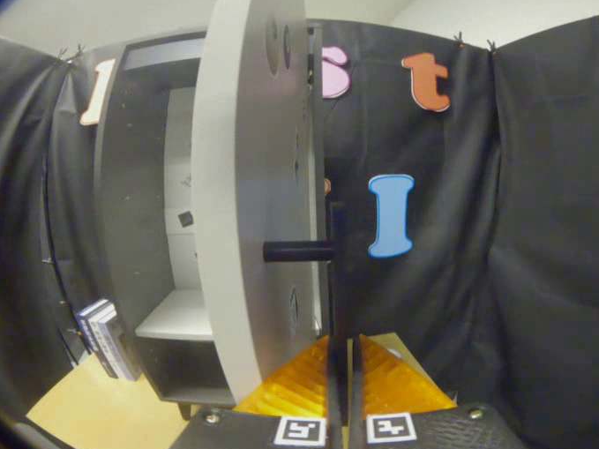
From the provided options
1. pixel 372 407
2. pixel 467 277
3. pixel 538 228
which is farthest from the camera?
pixel 467 277

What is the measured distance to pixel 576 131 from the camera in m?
0.483

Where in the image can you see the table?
(104,418)

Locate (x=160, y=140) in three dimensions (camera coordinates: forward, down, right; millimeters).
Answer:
(646, -238, -360)

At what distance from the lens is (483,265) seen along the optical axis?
918 mm

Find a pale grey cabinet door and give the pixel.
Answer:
(250, 189)

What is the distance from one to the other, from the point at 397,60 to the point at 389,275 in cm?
84.5

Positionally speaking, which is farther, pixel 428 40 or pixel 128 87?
pixel 428 40

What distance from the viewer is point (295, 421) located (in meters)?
0.069

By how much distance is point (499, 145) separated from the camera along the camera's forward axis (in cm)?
85.2

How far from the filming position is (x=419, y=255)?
0.888 metres

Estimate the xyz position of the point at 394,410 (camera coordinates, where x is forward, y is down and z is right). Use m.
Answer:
(0.075, 0.073, 0.029)

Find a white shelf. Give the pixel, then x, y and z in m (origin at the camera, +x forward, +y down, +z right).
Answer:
[177, 317], at (0.526, 0.211, -0.254)

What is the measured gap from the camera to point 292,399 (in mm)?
88

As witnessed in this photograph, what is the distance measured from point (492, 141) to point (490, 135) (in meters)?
0.029

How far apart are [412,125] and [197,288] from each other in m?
0.848

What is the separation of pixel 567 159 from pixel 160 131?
3.662ft

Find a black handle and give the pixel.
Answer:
(303, 251)

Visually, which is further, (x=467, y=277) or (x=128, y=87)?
(x=467, y=277)

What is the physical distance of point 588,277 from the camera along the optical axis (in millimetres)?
458

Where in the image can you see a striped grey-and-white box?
(107, 339)

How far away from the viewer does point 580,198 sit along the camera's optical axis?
0.499 metres
